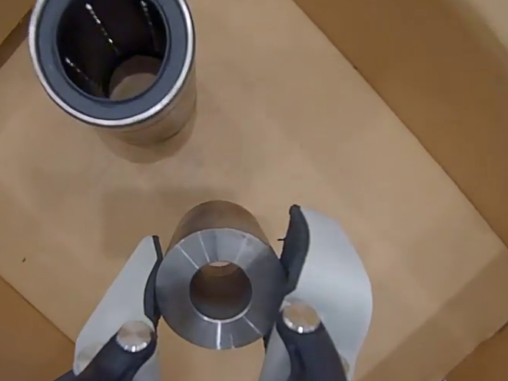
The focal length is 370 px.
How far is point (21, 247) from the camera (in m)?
0.19
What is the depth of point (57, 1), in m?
0.11
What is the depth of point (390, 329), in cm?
19.4
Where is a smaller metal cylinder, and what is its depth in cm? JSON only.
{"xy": [221, 277], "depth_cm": 11.4}
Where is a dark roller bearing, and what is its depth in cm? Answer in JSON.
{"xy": [112, 46], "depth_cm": 14.8}
